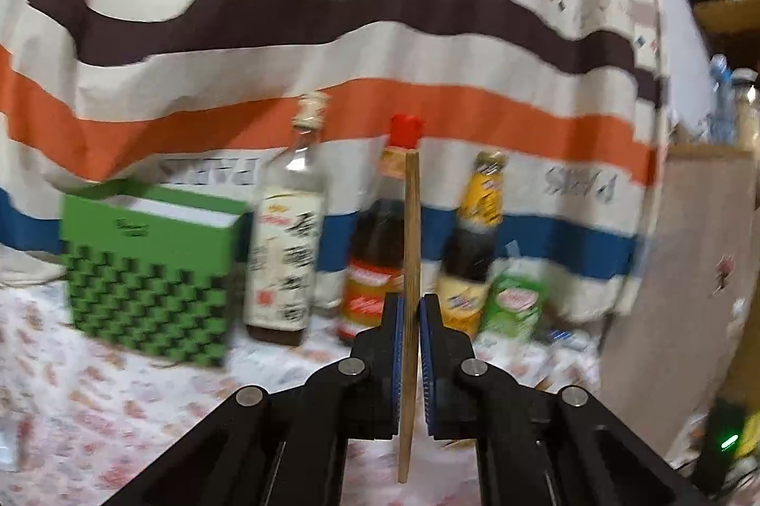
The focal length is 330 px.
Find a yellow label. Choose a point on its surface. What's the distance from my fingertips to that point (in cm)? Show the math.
Where the fingertips would meet: at (405, 302), depth ~ 13.1 cm
Yellow label: at (483, 199), depth ~ 35.1 cm
Ahead = object depth - fingertip depth = 35.1 - 13.1 = 22.0 cm
Right of the fingertips ~ 8.5 cm
Down from the fingertips ~ -5.4 cm
Distance = sqrt(ahead**2 + right**2 + down**2) = sqrt(22.0**2 + 8.5**2 + (-5.4)**2) = 24.2 cm
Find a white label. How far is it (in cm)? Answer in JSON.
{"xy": [288, 220], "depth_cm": 28.7}
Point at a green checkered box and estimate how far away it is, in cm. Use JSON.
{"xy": [147, 279], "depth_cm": 20.1}
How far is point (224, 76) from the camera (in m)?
0.270
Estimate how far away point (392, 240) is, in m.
0.333
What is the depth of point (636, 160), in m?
0.385
